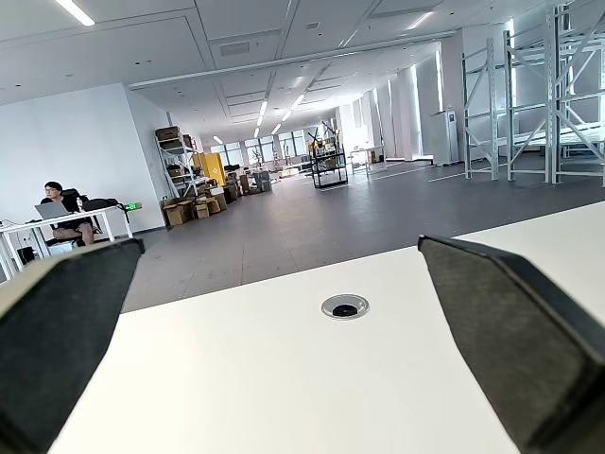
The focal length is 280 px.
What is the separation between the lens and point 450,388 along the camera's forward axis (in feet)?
0.780

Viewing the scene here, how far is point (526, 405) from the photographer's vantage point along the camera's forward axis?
0.174ft

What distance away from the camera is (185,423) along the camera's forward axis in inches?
10.02

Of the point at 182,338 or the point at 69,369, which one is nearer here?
the point at 69,369

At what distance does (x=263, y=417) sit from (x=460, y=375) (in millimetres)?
175

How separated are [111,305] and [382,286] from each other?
41.1 centimetres

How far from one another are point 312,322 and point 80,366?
1.083 ft

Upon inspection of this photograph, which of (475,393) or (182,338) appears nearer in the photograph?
(475,393)

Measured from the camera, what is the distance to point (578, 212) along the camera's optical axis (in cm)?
58.7

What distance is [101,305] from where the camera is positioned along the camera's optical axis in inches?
2.92

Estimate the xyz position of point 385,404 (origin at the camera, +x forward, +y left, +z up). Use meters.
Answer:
(0.235, -0.070, -0.136)

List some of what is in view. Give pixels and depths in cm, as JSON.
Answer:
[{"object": "port", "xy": [345, 306], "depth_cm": 40.0}]

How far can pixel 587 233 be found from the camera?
0.490 meters

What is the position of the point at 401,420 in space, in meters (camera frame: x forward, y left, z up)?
(0.218, -0.077, -0.138)

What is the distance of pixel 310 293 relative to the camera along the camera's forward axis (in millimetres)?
461

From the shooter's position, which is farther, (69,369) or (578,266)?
(578,266)

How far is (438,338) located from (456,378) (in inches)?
2.35

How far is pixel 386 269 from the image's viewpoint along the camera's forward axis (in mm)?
501
